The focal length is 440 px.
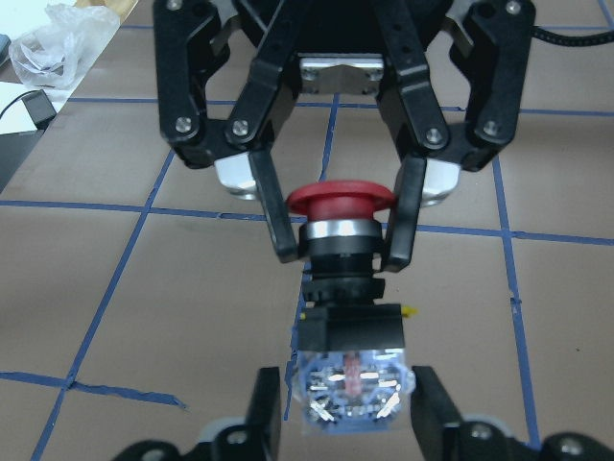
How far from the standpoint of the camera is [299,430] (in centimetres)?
43.2

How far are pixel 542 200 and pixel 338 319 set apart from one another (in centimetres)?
53.5

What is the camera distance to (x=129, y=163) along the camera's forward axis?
26.46 inches

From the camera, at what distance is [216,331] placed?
50.0 cm

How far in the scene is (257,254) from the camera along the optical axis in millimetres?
559

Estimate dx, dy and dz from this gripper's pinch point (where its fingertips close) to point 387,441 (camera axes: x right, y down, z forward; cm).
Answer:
(6.0, 14.3, 26.2)

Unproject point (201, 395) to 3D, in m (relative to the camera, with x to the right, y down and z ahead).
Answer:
(-0.113, 0.171, 0.459)

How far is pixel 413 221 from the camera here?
0.150m

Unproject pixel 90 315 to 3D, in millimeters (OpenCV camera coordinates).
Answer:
(-261, 101, 524)

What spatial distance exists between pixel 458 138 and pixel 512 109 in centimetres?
2.0

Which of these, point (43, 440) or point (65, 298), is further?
point (65, 298)

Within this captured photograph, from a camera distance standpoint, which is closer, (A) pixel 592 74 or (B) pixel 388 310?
(B) pixel 388 310

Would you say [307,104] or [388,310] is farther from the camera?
[307,104]

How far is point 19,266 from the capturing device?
57.2 cm

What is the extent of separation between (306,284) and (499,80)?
9.7 centimetres

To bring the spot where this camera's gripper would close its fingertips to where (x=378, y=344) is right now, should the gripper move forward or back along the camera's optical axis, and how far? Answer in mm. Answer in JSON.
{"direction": "back", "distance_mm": 23}

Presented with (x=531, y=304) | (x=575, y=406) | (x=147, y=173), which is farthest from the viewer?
(x=147, y=173)

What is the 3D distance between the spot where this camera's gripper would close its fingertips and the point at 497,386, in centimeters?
35.0

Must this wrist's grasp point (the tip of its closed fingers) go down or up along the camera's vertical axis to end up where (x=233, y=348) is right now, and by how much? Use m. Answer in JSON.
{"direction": "down", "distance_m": 0.071}

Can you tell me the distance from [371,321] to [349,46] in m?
0.096

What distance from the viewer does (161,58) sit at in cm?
15.5

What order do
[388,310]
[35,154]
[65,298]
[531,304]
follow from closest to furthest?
[388,310] → [531,304] → [65,298] → [35,154]

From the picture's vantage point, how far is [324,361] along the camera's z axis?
14.3 cm

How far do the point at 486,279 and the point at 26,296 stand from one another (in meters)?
0.558

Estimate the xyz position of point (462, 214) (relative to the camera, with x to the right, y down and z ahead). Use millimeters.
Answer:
(197, -20, 576)

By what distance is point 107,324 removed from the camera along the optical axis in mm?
515

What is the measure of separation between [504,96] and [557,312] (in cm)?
41.8
